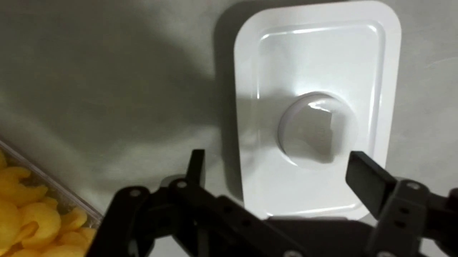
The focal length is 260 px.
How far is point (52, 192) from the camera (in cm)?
21.2
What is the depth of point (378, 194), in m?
0.129
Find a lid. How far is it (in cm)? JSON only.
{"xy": [318, 60], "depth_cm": 18.8}
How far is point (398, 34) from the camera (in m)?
0.181
